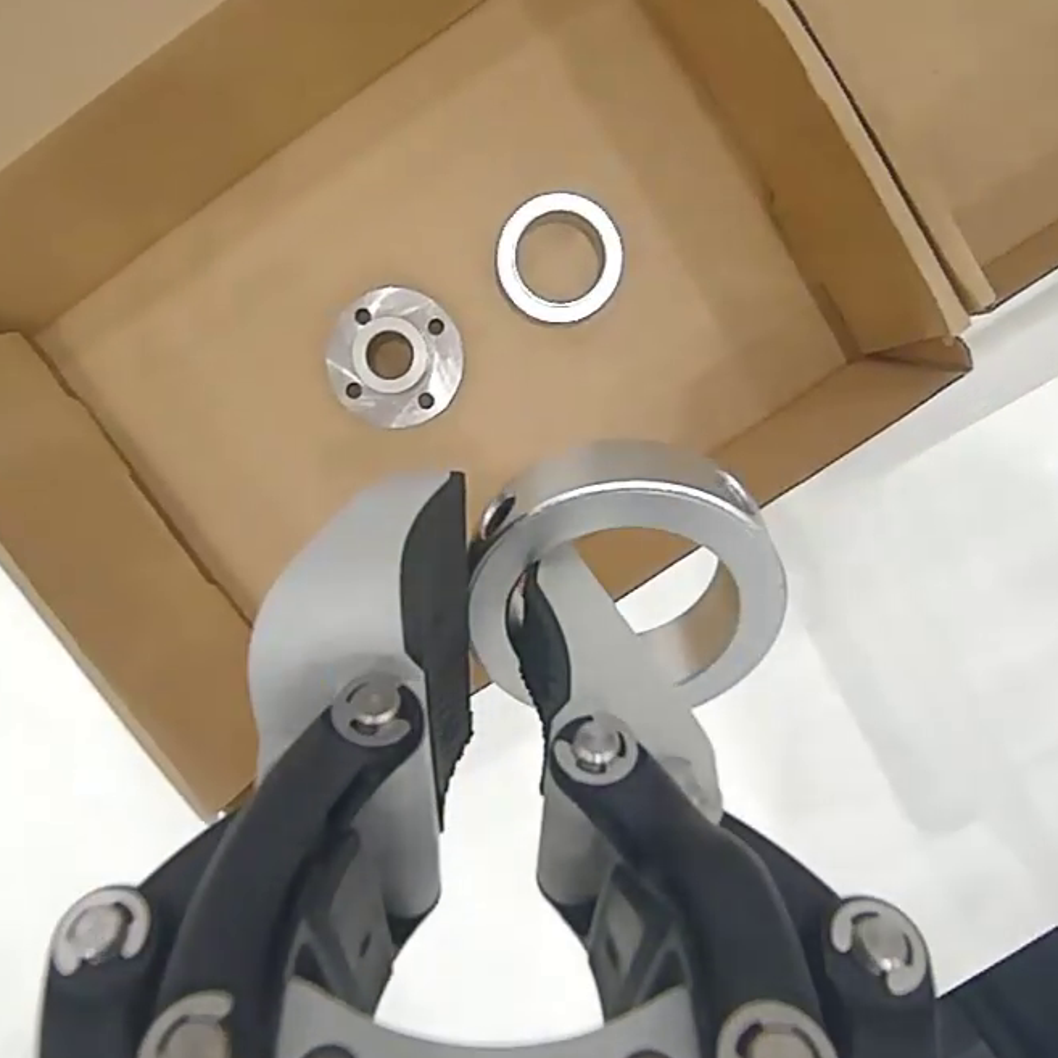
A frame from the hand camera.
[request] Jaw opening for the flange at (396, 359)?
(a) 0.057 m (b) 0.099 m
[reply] a
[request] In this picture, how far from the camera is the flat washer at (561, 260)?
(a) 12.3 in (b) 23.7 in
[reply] a
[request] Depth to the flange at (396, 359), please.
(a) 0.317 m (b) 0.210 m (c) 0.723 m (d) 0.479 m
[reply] a
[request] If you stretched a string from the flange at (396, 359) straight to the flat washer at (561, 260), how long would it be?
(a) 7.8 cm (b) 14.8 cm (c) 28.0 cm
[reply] a
